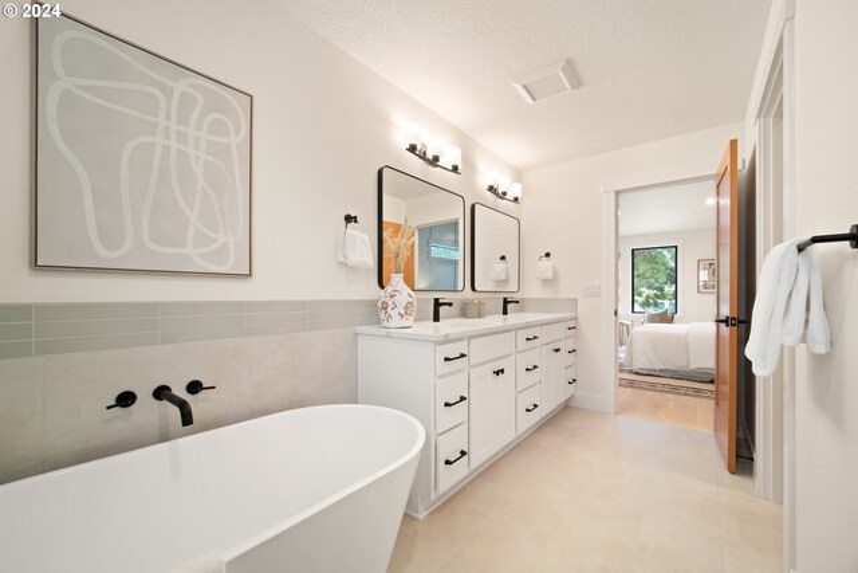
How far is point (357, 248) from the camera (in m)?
1.90
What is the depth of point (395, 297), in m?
1.95
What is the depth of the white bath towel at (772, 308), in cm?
82.9
